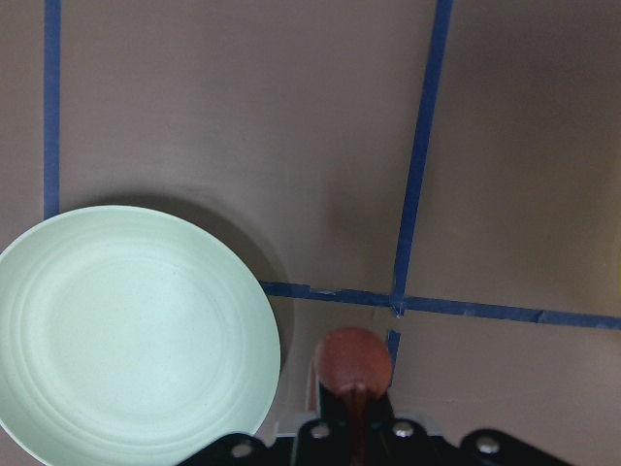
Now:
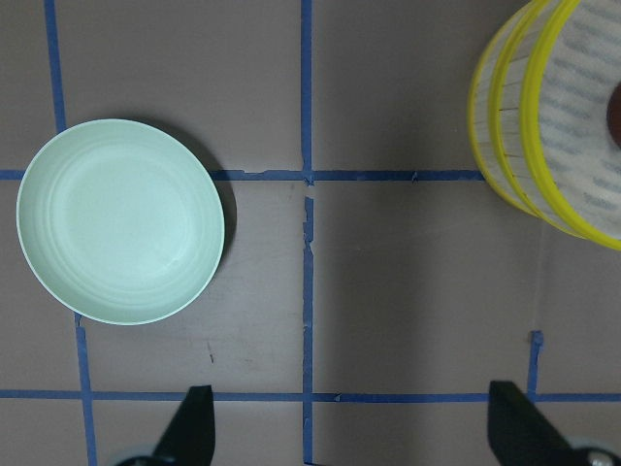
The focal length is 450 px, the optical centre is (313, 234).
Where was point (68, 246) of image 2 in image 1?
[45, 366]
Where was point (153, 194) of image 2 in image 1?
[178, 307]
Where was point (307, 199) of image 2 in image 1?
[391, 333]
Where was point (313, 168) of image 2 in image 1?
[406, 293]
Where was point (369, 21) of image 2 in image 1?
[516, 106]
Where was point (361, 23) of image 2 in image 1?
[505, 107]
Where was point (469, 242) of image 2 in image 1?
[594, 406]
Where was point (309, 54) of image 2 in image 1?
[425, 140]
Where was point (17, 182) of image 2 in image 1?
out of view
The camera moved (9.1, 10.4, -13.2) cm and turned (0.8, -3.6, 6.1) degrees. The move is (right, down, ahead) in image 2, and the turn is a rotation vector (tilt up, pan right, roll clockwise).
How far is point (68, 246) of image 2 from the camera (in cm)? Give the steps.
In image 1: (45, 366)
Lens distortion: small
With the camera's turn undone = (45, 366) rotated by (-0.8, 3.6, -6.1) degrees = (96, 394)
Disparity in y = 394 - 246 = 148 px
Pixels from centre = 394 - 234 = 160 px
Depth = (focal length * move down - pixels from centre * move ahead) / disparity = (450 * 10.4 - 160 * (-13.2)) / 148 = (4680 - (-2112)) / 148 = 6792 / 148 = 45.9 cm
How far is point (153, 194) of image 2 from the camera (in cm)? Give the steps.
In image 1: (178, 307)
Lens distortion: small
With the camera's turn undone = (178, 307) rotated by (-0.8, 3.6, -6.1) degrees = (217, 324)
Disparity in y = 324 - 194 = 130 px
Pixels from centre = 324 - 234 = 90 px
Depth = (focal length * move down - pixels from centre * move ahead) / disparity = (450 * 10.4 - 90 * (-13.2)) / 130 = (4680 - (-1188)) / 130 = 5868 / 130 = 45.1 cm
